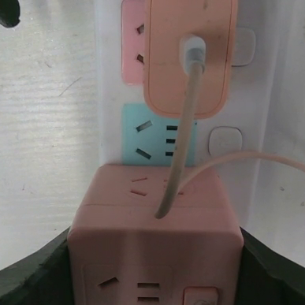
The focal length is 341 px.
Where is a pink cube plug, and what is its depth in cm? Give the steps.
Pixel: (152, 259)
Endpoints: (70, 258), (240, 262)
Span in the image = sqrt((240 - 70)^2 + (262 - 258)^2) = 170 px
True span ≈ 5.6 cm
Depth = focal length * true span / span in the image = 341 * 5.6 / 170 = 11.2 cm
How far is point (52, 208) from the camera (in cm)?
20.9
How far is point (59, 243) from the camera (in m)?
0.117
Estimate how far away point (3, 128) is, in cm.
19.0
